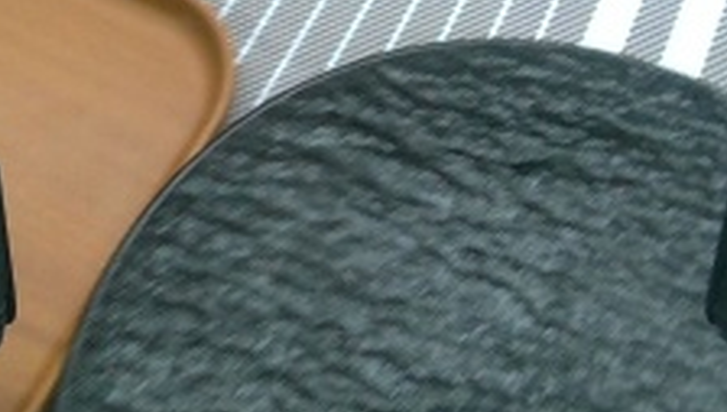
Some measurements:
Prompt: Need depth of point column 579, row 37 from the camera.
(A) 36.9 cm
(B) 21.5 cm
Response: (B)

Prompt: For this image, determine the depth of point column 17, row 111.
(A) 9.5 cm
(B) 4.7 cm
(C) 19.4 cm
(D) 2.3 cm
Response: (C)

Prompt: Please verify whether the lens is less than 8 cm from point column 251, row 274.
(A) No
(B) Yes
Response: (A)

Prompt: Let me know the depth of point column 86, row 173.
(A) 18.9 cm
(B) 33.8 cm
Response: (A)

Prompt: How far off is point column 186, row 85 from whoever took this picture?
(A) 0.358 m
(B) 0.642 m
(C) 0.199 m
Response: (C)

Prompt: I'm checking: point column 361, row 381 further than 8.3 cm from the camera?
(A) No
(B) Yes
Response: (B)

